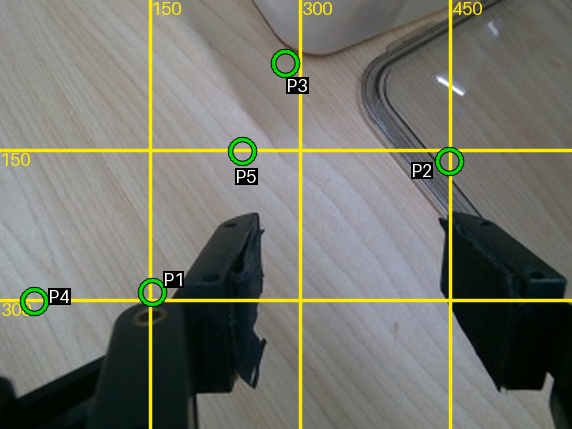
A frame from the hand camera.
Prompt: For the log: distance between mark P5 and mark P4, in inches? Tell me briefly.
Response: Somewhere around 4.1 inches.

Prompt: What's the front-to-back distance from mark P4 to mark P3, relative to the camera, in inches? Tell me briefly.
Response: By about 1.9 inches.

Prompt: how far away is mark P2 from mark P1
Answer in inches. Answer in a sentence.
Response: I get 6.2 inches.

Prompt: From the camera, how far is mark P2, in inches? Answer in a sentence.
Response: It's 7.9 inches away.

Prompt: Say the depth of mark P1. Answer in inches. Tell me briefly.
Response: 6.5 inches or so.

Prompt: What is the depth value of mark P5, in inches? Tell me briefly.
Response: Approximately 7.4 inches.

